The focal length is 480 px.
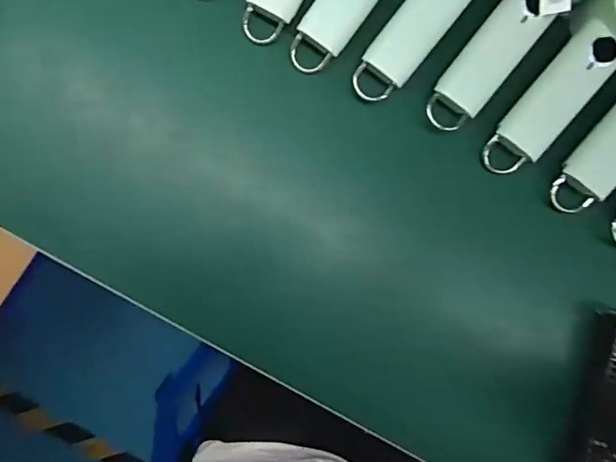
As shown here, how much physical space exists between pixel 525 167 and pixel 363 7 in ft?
0.633

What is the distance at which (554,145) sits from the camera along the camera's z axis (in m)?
0.420

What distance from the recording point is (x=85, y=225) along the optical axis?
500 millimetres

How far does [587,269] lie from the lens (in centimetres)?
44.6

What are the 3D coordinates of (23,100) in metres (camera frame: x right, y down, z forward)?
(-0.278, -0.127, 0.424)

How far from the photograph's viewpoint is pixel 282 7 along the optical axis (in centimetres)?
38.2

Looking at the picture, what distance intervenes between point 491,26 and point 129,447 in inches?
42.39

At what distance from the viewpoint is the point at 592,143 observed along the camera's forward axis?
0.425m

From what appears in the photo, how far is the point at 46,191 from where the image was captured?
0.471 metres

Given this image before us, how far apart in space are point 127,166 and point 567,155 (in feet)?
1.378

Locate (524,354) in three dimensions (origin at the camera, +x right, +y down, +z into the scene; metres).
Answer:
(0.187, 0.106, 0.461)

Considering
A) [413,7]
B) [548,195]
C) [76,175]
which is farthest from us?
[76,175]

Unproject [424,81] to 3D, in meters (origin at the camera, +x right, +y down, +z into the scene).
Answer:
(0.095, -0.127, 0.406)

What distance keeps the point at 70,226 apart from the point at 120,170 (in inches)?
3.18

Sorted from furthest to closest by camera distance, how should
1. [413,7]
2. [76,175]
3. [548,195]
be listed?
[76,175] → [548,195] → [413,7]

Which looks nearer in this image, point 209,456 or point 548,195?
point 548,195

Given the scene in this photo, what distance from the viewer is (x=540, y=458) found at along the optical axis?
445 millimetres

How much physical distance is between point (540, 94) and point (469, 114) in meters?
0.064

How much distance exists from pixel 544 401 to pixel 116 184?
457 mm

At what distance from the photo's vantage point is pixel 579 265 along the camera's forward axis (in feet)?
1.461

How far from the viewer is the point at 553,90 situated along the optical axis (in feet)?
1.363

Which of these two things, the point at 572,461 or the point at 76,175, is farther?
the point at 76,175

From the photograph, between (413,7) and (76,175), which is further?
(76,175)
